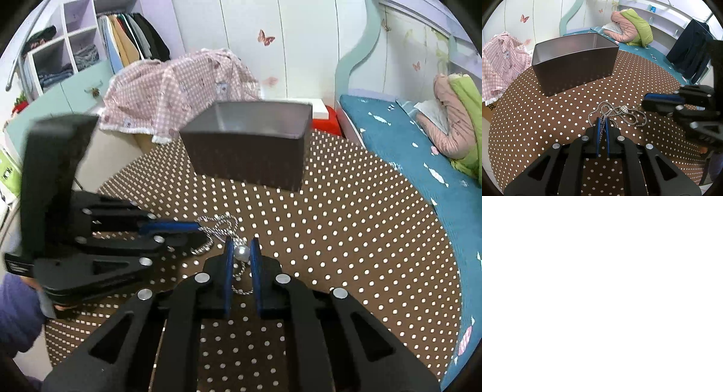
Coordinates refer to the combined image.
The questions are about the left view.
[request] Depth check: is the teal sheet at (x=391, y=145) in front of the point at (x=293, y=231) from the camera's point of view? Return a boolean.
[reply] False
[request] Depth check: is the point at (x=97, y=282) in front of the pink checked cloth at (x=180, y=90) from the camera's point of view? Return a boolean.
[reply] True
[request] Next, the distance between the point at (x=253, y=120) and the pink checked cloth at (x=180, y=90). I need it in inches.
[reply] Approximately 25.8 inches.
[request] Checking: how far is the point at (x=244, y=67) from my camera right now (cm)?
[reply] Approximately 96.7 centimeters.
